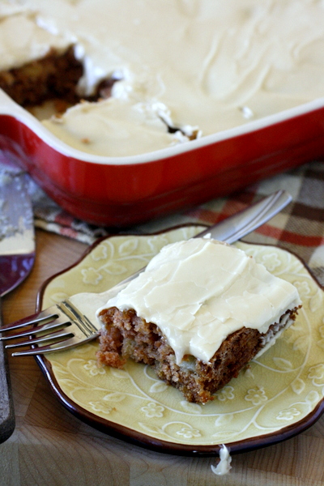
What distance is there between the fork handle at (231, 227) and the surface at (313, 292)?
A) 32 millimeters
B) 59 millimeters
B
How far off is the fork handle at (231, 227) from whoever took this picture?
A) 436 millimeters
B) 210 millimeters
A
Distance of the surface at (243, 89) from the lens?
A) 130 millimeters
B) 257 millimeters
C) 509 millimeters
C
Estimate the camera's range to the surface at (313, 292).
A) 404 millimeters
B) 199 millimeters
A
